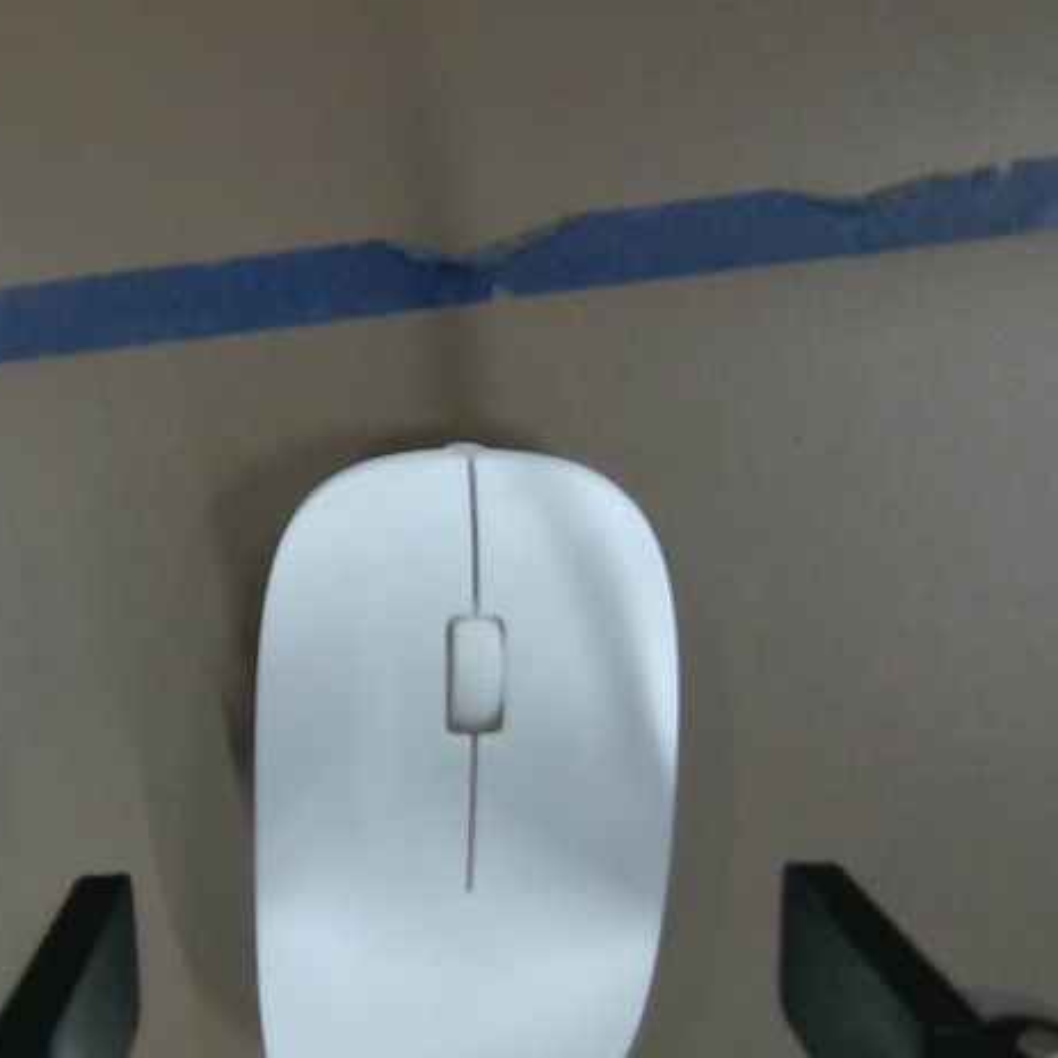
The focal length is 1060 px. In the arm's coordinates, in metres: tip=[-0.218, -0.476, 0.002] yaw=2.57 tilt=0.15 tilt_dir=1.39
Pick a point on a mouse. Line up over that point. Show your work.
Mouse: pixel (467, 764)
Going straight down, the gripper lands at: (450, 892)
Error right in the image ≈ 0.001 m
Error up in the image ≈ 0.026 m
Image right, in the arm's axes = (cos(yaw), sin(yaw)) = (cos(2.57), sin(2.57)) = (-0.841, 0.541)
Image up, in the arm's axes = (-sin(yaw), cos(yaw)) = (-0.541, -0.841)
Move = error right × image right + error up × image up = 0.001 × (-0.841, 0.541) + 0.026 × (-0.541, -0.841) = (-0.015, -0.021) m
New position = tip + move = (-0.218, -0.476) + (-0.015, -0.021) = (-0.233, -0.497) m
Length of the move = √((-0.015)² + (-0.021)²) = 0.026 m
Lined up before the move (within 0.02 m)? 0.026 ≥ 0.02, so no
